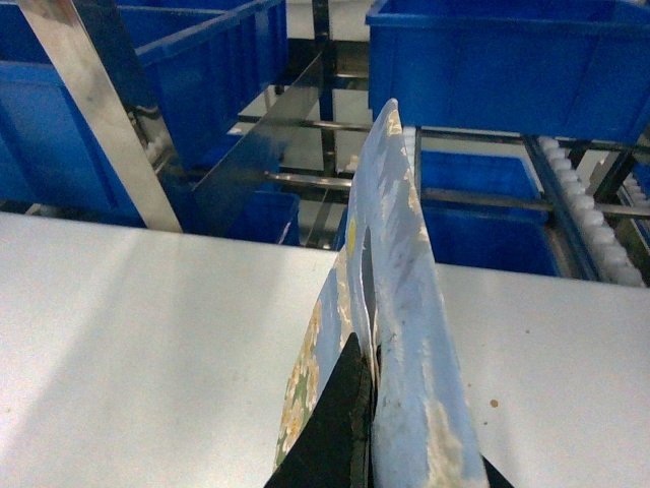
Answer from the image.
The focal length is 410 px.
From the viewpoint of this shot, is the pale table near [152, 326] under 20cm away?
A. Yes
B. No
B.
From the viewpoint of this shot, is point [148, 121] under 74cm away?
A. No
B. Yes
B.
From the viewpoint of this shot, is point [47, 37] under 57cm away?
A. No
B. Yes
B.
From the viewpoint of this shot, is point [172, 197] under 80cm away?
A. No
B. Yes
B.
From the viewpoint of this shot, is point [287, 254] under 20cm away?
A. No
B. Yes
A.
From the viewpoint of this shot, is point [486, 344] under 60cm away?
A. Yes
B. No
A.
